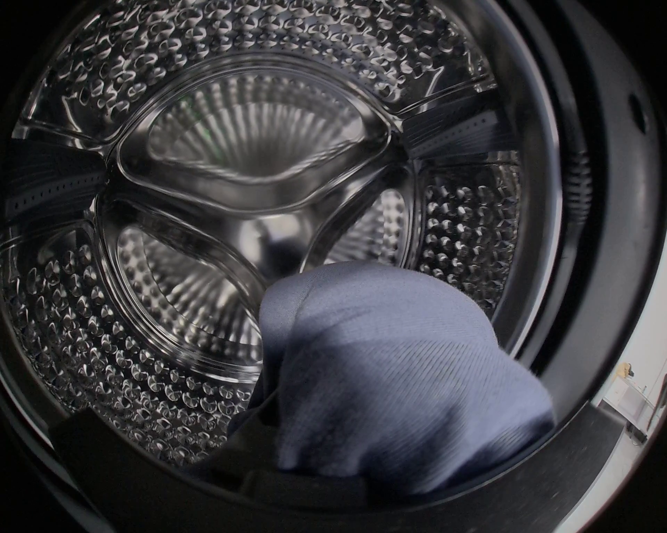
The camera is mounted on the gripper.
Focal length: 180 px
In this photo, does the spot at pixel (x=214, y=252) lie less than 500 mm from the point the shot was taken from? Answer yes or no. Yes.
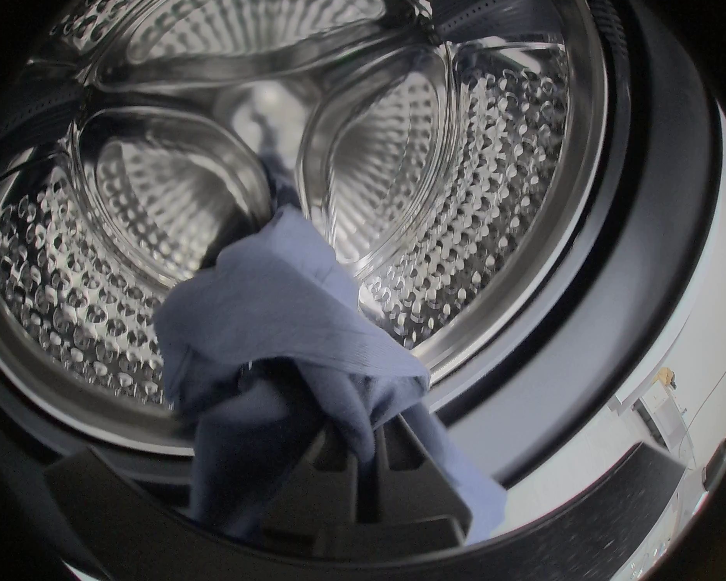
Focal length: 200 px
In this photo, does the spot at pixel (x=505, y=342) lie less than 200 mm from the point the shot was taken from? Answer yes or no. Yes.
